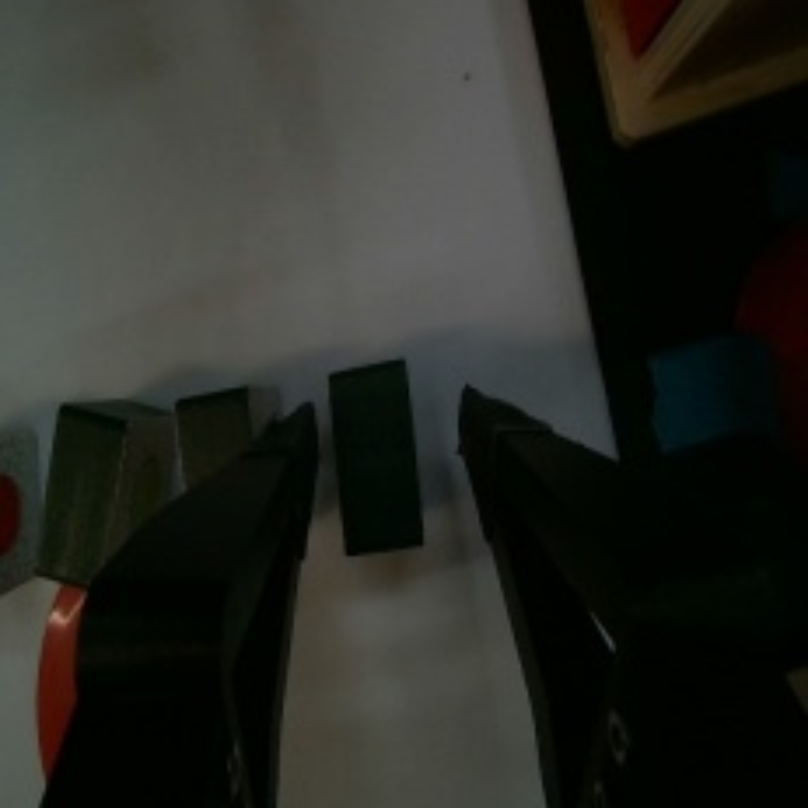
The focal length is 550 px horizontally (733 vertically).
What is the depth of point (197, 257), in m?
0.18
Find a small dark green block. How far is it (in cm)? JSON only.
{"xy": [372, 407], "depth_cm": 14.7}
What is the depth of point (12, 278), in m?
0.19
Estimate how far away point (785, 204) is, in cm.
16.7
